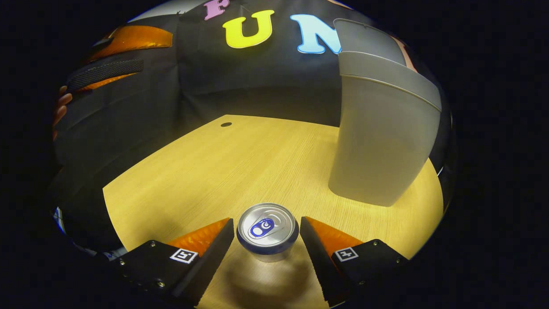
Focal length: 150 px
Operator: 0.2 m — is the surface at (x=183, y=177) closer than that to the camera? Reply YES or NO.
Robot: NO.
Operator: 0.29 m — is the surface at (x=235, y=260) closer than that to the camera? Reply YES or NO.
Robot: YES.
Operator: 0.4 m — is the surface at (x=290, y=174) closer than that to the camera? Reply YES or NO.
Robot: YES.
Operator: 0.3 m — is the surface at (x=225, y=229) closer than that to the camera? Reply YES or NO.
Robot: YES.
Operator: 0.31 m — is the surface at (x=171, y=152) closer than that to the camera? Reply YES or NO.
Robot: NO.
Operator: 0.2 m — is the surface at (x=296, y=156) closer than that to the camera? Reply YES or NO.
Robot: NO.
